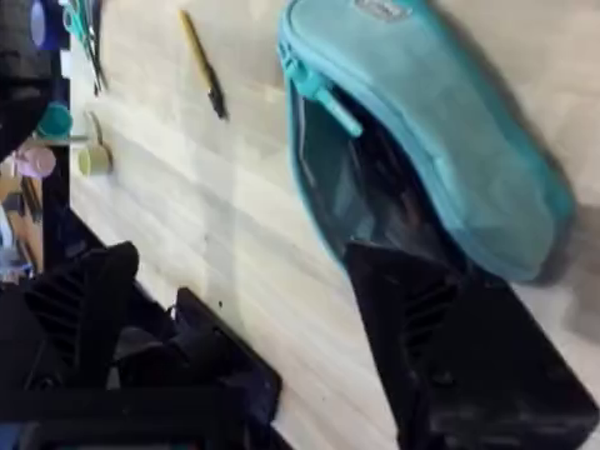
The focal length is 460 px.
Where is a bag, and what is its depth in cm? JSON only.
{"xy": [420, 163], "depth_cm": 22.7}
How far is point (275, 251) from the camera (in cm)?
46.7
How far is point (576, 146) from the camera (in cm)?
25.4
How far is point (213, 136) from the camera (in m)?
0.52
